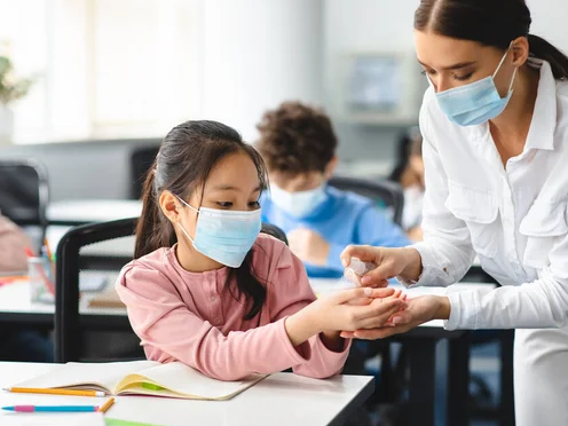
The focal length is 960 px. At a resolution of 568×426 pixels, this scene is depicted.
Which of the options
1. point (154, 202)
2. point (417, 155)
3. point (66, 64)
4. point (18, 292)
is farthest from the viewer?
point (66, 64)

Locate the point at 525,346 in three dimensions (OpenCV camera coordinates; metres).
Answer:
(0.47, 0.26, 1.88)

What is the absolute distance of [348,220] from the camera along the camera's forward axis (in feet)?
10.1

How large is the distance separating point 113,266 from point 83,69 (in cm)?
410

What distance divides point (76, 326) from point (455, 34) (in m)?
1.01

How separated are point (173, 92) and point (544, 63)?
5.77 metres

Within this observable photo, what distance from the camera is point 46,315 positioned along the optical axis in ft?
7.94

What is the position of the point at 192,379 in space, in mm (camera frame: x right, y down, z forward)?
(-149, 272, 1572)

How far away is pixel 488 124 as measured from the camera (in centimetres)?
187

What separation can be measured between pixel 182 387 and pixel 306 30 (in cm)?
350

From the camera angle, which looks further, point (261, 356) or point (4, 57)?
point (4, 57)

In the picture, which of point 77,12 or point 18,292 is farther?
point 77,12

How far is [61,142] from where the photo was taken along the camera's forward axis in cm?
561

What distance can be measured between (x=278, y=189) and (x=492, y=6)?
1.43m

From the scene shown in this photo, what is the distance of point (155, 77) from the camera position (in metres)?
7.06

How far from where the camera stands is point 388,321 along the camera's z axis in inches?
63.8

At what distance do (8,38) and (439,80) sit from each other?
13.1 feet

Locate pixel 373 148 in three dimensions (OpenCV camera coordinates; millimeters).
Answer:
(750, -540, 8011)

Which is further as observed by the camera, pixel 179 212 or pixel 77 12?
pixel 77 12

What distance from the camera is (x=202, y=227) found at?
5.75 ft

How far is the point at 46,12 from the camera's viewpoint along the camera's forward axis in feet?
18.9

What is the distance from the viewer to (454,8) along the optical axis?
5.41ft

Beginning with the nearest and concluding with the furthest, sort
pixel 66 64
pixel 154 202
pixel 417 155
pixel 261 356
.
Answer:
pixel 261 356 < pixel 154 202 < pixel 417 155 < pixel 66 64
